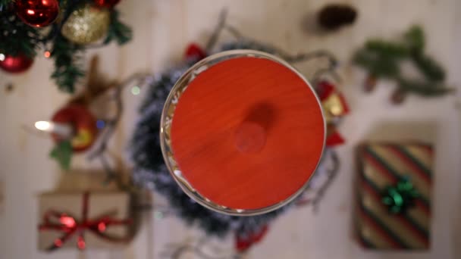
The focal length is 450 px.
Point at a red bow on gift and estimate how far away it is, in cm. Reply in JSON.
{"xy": [80, 226], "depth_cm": 57.7}
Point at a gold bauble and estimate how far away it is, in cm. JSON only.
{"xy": [86, 24], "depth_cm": 47.7}
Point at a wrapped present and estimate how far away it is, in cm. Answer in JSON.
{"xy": [394, 195], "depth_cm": 60.7}
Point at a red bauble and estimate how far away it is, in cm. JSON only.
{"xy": [79, 126], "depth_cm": 62.0}
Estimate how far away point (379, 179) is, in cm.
62.0
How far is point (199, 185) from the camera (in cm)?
44.6
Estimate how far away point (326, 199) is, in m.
0.65
